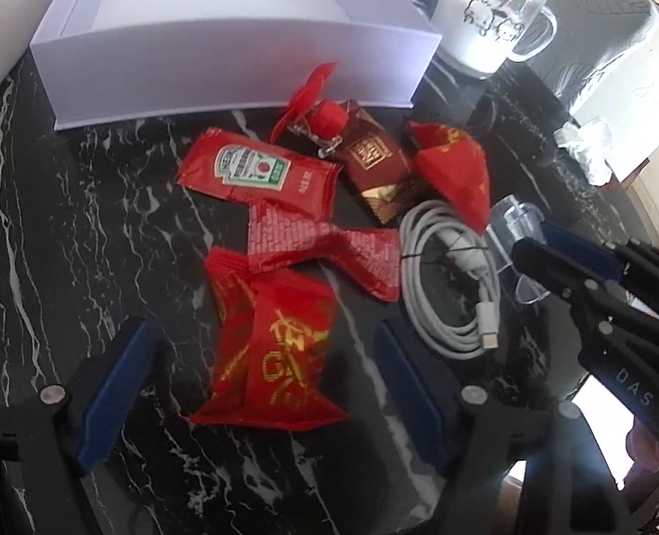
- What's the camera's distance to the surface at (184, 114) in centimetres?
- The distance between the lens and the surface at (184, 114) is 17.3 centimeters.
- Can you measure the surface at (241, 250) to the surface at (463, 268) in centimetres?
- The surface at (241, 250) and the surface at (463, 268) are 11.2 centimeters apart.
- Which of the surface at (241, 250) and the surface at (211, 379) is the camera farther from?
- Comparing how far the surface at (241, 250) and the surface at (211, 379) are from the camera, the farther is the surface at (241, 250).
